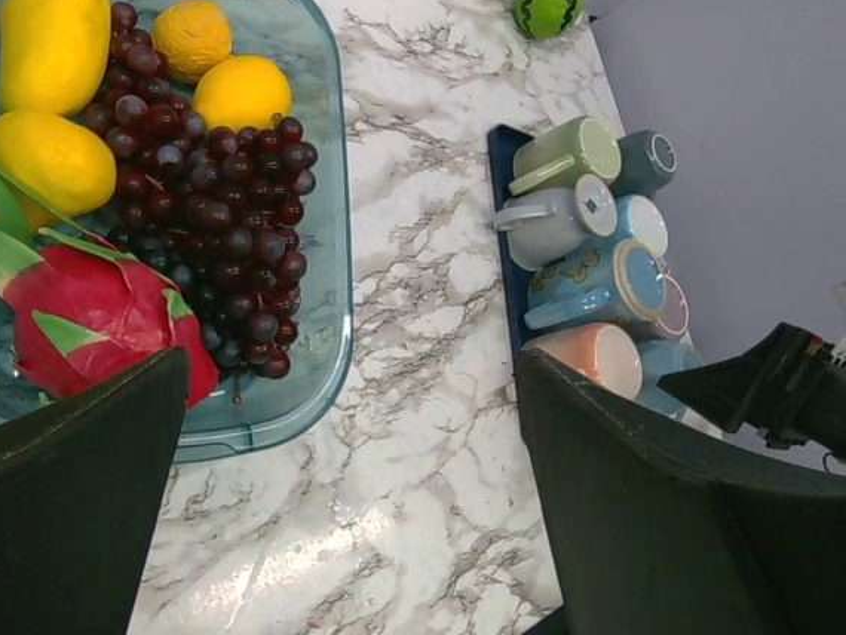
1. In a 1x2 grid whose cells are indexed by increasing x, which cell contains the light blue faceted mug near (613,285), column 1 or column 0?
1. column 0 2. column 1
2
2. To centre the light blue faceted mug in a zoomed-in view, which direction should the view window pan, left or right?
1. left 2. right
2
